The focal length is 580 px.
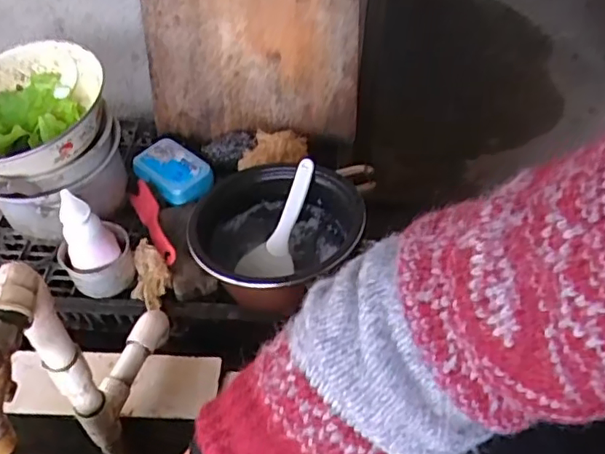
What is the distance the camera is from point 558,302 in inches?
9.24

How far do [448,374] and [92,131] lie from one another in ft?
1.800

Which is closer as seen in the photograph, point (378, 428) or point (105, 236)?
point (378, 428)

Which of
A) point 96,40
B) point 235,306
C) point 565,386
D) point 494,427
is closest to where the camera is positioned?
point 565,386

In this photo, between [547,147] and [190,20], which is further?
[547,147]

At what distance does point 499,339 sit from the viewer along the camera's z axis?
0.843 feet

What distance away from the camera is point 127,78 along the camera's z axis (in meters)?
0.990

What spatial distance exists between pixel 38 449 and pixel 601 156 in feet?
2.217

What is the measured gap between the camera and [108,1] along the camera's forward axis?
86.3 cm

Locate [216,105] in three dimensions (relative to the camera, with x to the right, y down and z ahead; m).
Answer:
(-0.129, -0.182, 0.857)

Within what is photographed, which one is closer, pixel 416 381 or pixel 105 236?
pixel 416 381

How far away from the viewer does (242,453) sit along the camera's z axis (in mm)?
326

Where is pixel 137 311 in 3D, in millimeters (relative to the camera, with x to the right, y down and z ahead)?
(-203, 103, 718)

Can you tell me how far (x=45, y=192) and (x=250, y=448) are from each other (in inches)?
19.27

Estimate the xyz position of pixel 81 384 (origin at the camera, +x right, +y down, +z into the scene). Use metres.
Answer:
(-0.191, 0.136, 0.507)

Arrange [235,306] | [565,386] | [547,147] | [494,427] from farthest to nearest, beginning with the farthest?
[547,147], [235,306], [494,427], [565,386]

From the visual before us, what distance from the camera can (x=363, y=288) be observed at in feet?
1.026

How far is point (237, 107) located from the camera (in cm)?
87.2

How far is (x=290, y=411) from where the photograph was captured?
31.8cm

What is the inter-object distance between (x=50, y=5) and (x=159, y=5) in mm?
217

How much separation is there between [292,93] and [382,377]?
642 millimetres

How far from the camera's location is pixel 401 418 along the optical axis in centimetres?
30.5

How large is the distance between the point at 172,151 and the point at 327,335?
1.914ft
